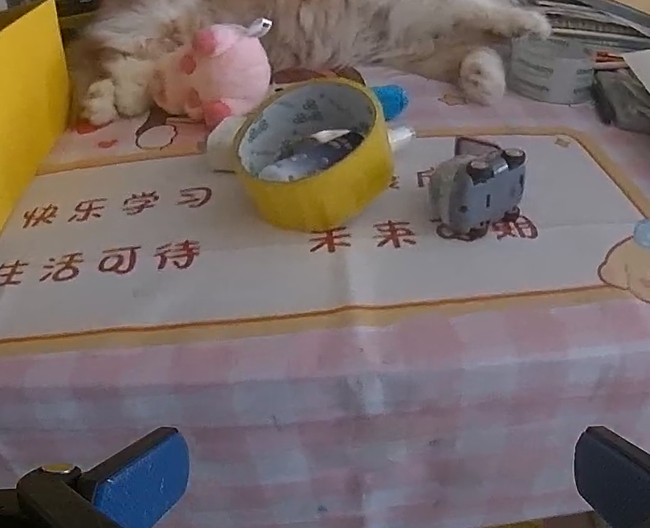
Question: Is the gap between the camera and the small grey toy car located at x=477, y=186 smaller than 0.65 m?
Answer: Yes

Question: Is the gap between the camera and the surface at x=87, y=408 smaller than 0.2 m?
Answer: No

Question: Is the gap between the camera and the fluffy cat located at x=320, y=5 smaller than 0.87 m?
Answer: Yes

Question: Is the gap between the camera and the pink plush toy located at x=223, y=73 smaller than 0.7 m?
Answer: Yes

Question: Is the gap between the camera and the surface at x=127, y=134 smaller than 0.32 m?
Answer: No

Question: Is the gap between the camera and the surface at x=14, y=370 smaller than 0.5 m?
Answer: Yes

